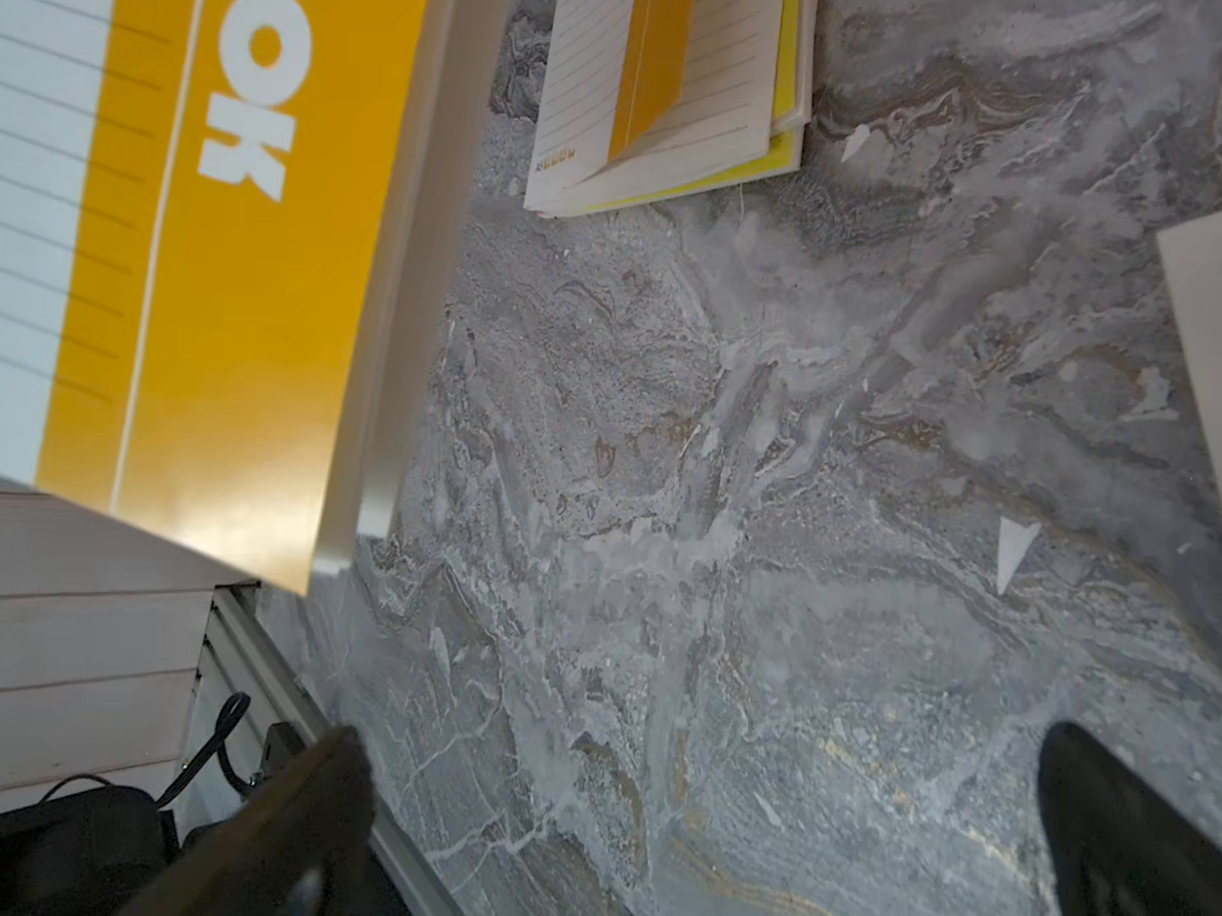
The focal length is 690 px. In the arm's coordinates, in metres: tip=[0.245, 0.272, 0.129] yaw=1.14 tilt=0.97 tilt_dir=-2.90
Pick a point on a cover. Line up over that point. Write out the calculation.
Cover: pixel (83, 140)
Going straight down, the gripper lands at: (1017, 671)
Offset right in the image ≈ -0.102 m
Offset up in the image ≈ 0.098 m
Image right, in the arm's axes = (cos(yaw), sin(yaw)) = (cos(1.14), sin(1.14)) = (0.418, 0.909)
Image up, in the arm's axes = (-sin(yaw), cos(yaw)) = (-0.909, 0.418)
Move = offset right * image right + offset up * image up = -0.102 * (0.418, 0.909) + 0.098 * (-0.909, 0.418) = (-0.132, -0.052) m
Target = tip + move = (0.245, 0.272) + (-0.132, -0.052) = (0.113, 0.220) m
Length of the move = sqrt((-0.132)^2 + (-0.052)^2) = 0.142 m
Already lined up (within 0.02 m)? 0.142 >= 0.02, so no
